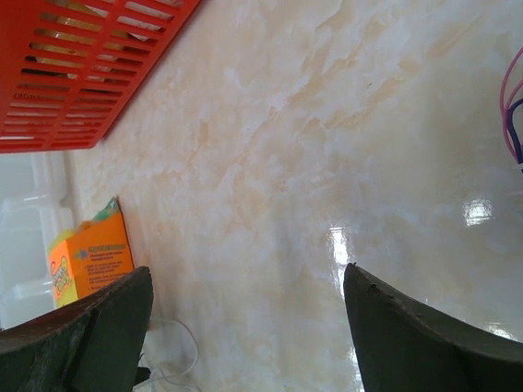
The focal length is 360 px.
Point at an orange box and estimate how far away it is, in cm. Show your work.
Pixel: (90, 258)
Endpoints: (53, 277), (127, 242)
Span in pixels = √((127 − 53)² + (277 − 242)²) = 82 px
Real span ≈ 8.7 cm
Depth = focal length × real span / span in pixels = 360 × 8.7 / 82 = 38.2 cm
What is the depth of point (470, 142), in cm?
16.4
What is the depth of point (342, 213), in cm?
21.4
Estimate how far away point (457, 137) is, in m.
0.17
